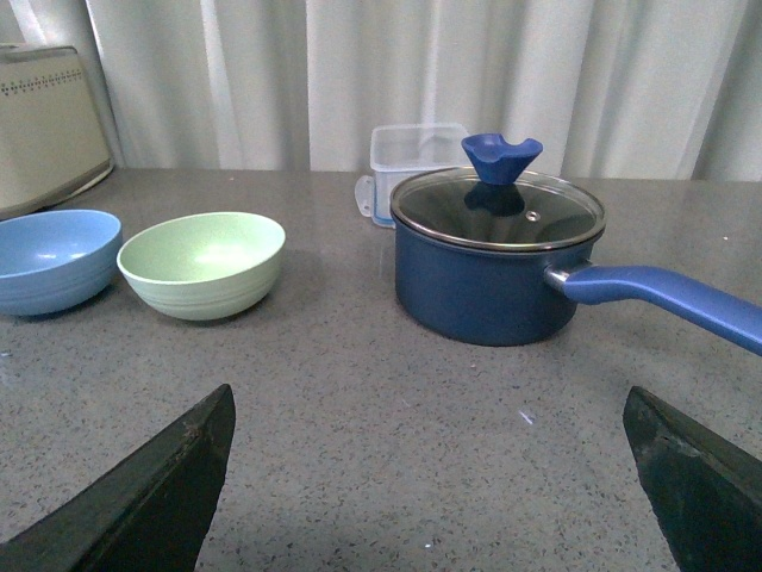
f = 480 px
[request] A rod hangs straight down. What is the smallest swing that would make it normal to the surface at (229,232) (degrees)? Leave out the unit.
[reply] 74
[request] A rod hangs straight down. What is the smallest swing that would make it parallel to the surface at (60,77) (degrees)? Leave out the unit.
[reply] 2
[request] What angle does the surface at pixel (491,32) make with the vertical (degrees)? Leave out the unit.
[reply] 2
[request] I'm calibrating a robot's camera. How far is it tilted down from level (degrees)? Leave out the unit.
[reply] 30
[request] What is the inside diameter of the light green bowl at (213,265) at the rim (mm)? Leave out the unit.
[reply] 122
